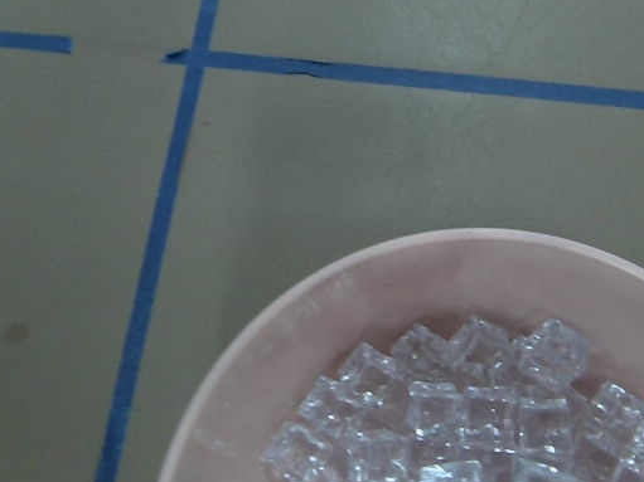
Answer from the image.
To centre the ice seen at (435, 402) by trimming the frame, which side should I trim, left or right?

Left.

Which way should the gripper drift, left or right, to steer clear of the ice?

Left.

